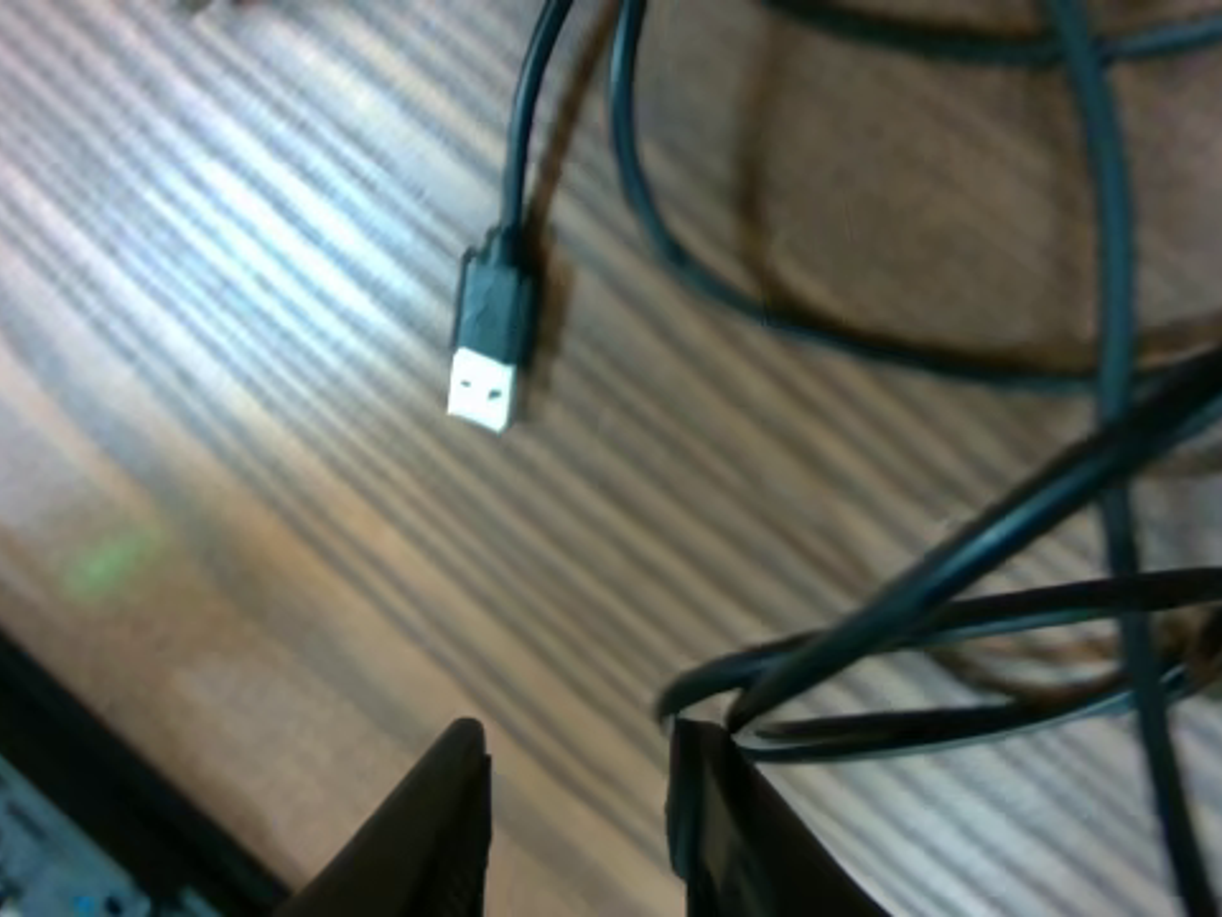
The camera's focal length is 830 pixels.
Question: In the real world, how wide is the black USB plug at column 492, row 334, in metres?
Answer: It's about 0.014 metres across.

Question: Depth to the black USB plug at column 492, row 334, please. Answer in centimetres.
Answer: Somewhere near 14.0 centimetres.

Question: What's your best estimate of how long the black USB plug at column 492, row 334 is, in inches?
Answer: 1.3 inches.

